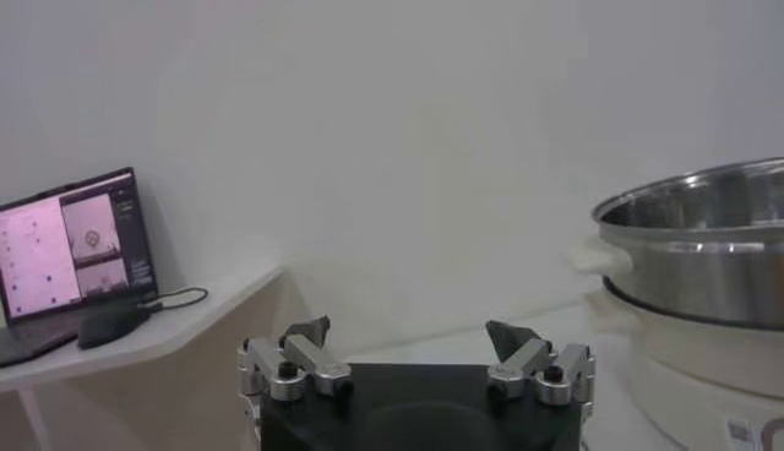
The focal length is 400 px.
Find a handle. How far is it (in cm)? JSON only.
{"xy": [594, 257], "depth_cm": 38.0}
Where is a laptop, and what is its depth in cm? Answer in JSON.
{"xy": [75, 248], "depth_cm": 78.7}
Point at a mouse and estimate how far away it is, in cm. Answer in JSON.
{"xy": [113, 321], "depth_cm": 52.8}
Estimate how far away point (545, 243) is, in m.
0.713
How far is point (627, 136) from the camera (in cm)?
66.4
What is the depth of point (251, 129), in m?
0.748
